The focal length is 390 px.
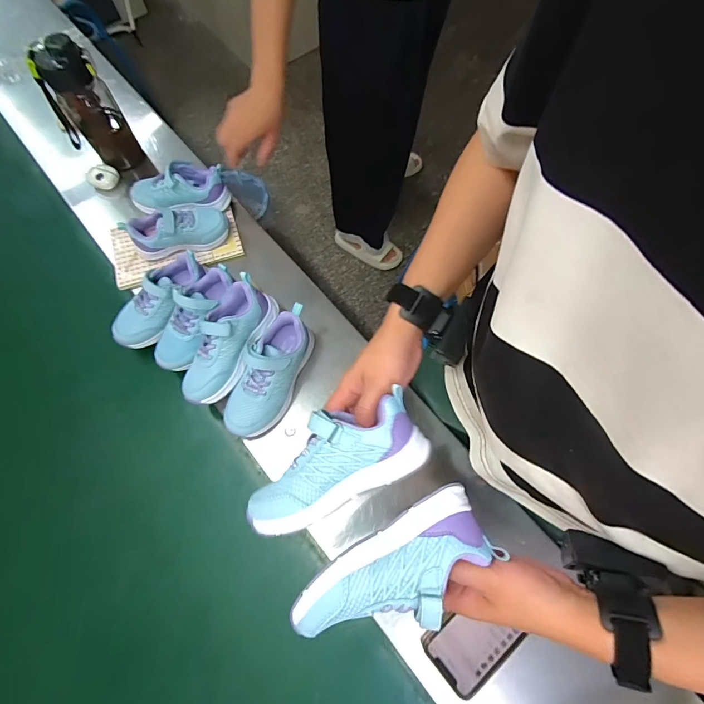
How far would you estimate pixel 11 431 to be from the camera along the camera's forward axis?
0.596m

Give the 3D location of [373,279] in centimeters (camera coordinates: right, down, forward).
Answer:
(8.2, -27.7, 148.3)

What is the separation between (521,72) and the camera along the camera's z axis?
24.0 cm

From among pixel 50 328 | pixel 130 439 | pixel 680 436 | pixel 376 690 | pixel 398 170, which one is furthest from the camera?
pixel 398 170

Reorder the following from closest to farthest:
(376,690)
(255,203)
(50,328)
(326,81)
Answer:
(376,690) → (50,328) → (326,81) → (255,203)

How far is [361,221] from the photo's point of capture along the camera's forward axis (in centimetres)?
127.3

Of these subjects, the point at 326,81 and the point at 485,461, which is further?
the point at 326,81

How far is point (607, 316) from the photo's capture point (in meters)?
0.208

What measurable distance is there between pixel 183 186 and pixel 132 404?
14.48 inches

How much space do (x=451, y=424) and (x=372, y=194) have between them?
0.824 meters

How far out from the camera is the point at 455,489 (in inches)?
12.68

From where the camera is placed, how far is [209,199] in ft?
2.184

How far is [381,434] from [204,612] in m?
0.397

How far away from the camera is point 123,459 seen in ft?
1.932

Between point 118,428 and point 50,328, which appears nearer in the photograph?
point 118,428

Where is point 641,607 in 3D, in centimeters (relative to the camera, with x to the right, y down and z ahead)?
(20.4, 18.0, 27.4)

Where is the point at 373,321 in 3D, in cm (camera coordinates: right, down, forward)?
(7.8, -11.2, 141.6)

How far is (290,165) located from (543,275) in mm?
1699

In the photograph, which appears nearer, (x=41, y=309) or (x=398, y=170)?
(x=41, y=309)

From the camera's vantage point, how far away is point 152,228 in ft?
2.094

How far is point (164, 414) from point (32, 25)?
1.144 m

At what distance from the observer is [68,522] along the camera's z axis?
20.81 inches

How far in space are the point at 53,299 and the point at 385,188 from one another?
86.0 cm
